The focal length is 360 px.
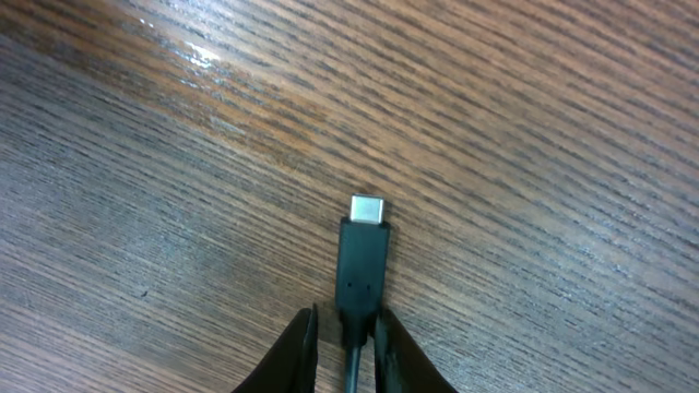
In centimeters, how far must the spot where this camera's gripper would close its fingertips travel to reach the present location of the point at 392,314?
1.5

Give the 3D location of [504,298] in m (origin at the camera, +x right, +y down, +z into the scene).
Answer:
(0.042, 0.027, 0.093)

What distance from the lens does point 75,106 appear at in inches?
3.46

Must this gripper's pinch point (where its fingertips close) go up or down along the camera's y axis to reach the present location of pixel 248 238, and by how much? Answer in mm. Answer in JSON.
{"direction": "up", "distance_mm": 23}

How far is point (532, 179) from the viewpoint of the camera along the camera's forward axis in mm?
85

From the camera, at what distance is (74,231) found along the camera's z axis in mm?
97

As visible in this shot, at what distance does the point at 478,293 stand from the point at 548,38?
0.206 feet

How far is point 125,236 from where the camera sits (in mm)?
96

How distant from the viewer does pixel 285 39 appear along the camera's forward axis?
8.1 cm

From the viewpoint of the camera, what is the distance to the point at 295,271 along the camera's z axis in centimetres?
9.5

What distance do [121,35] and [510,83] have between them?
91 mm

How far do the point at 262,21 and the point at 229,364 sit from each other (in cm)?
9.4

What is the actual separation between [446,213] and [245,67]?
0.196 ft

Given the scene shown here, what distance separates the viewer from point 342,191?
0.09m

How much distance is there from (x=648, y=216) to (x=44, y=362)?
0.18 meters

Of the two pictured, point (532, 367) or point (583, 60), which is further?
point (532, 367)

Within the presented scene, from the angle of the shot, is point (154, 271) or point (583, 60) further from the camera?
point (154, 271)

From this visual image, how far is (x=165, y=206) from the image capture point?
0.09 metres

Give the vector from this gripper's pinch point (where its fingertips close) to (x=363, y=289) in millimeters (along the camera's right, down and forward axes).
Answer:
(5, -10, -3)

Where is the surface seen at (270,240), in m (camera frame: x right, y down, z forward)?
(-0.020, 0.012, 0.093)

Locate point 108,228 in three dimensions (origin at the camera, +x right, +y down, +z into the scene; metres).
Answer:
(-0.065, 0.009, 0.096)

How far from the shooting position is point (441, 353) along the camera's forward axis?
0.323 ft

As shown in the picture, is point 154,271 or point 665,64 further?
point 154,271

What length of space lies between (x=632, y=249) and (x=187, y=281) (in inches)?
4.59

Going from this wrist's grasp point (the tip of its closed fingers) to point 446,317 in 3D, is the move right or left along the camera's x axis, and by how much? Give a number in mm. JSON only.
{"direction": "right", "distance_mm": 27}
